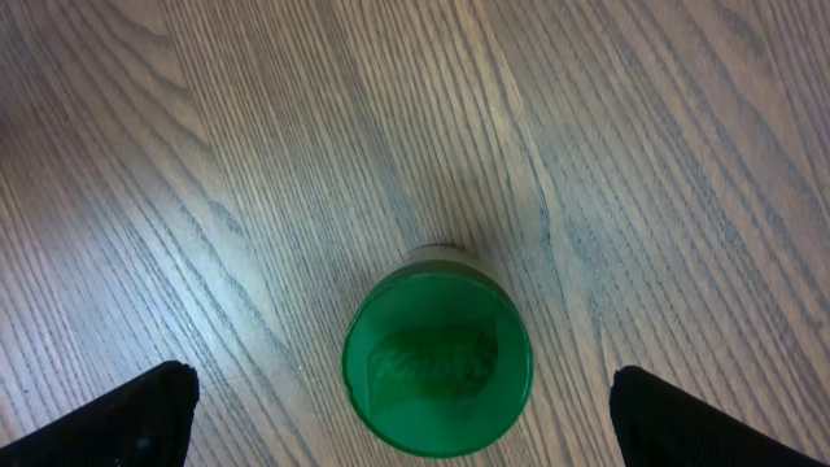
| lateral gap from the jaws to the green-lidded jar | right 0.8 centimetres |
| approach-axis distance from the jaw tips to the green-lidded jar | 4.0 centimetres |
